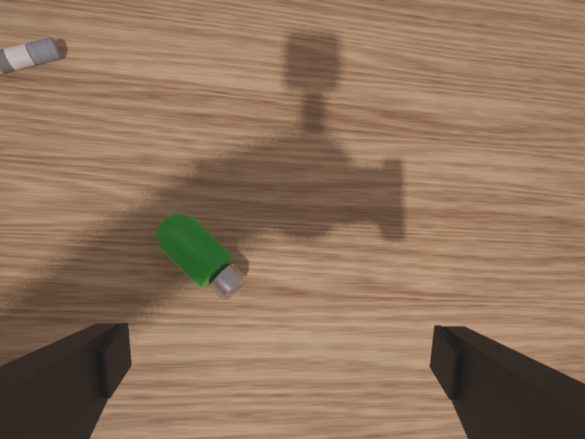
extra depth of the spot at pixel 574,79 over the spot at pixel 393,227 - 5.7cm.
depth to the plug at 199,255 - 18.7cm.
the spot at pixel 328,21 distance from viewpoint - 26.6cm.
the spot at pixel 537,235 depth value - 24.8cm.
the plug at 199,255 distance from the spot at pixel 328,21 - 18.6cm.
